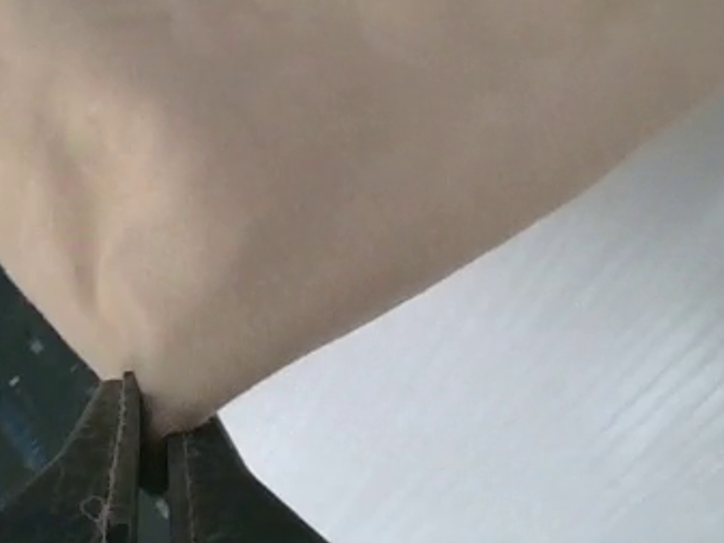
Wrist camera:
Input: What's the z-distance of the spot at pixel (x=179, y=340) from the camera? I need it in centimeters. Round it. Reply in plain English.
Output: It's roughly 13 centimeters from the lens.
Input: Give me the range from the camera to the spot at pixel (x=688, y=353). I need it in centimeters. Round it. Reply in plain English.
Output: 24 centimeters from the camera.
Input: So how far away from us is the spot at pixel (x=134, y=509) in this picture? I need it in centimeters. Round it. Reply in plain English.
Output: Somewhere near 9 centimeters.
Input: Does the spot at pixel (x=531, y=307) sit beyond the 20 centimeters mark from the camera? Reply YES or NO.
Output: YES.
Input: which one is more distant the spot at pixel (x=624, y=507) or the spot at pixel (x=11, y=511)
Reply in plain English.
Output: The spot at pixel (x=624, y=507), it's more distant.
Input: I want to know how far the spot at pixel (x=673, y=162) is from the camera. I need it in centimeters. Round it. Reply in plain English.
Output: Around 24 centimeters.
